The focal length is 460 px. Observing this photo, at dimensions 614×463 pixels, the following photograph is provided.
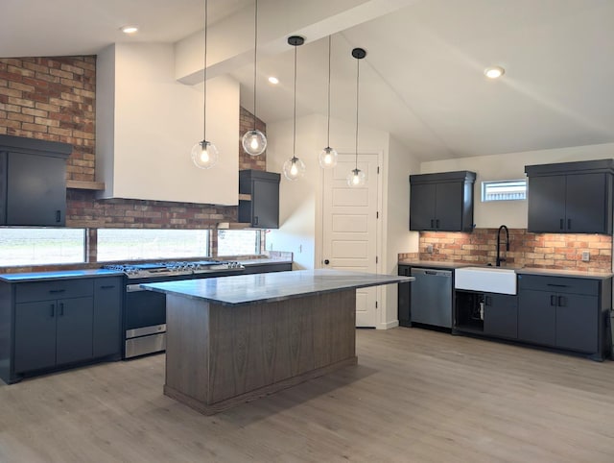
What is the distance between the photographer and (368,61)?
4.82 metres

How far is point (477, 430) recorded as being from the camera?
3.14 meters

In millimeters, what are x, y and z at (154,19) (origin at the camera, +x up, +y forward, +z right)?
(1957, 4215, -1406)

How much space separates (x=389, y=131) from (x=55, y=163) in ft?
13.3

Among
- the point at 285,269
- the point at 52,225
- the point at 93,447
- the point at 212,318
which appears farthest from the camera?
the point at 285,269

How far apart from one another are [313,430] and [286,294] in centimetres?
94

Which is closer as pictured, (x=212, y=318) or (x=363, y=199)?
(x=212, y=318)

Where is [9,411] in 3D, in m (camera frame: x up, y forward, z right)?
(-1.32, 3.34, -2.18)

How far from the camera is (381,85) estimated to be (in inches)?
205

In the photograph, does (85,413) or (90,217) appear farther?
(90,217)

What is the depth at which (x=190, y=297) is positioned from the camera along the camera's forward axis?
316 cm

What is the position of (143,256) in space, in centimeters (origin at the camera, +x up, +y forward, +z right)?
(-31, 550, -197)

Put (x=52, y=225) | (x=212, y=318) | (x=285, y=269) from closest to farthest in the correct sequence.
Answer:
(x=212, y=318)
(x=52, y=225)
(x=285, y=269)

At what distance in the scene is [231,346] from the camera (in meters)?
3.50

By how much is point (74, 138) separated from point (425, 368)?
14.3ft

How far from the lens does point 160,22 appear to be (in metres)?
4.31

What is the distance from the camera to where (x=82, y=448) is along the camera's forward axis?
9.25 feet

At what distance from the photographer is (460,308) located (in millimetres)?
6074

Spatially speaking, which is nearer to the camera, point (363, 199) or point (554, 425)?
point (554, 425)

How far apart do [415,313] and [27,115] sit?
5.18 m

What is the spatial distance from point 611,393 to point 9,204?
18.0 ft

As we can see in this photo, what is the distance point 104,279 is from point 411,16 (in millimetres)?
3769

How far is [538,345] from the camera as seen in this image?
5293 millimetres
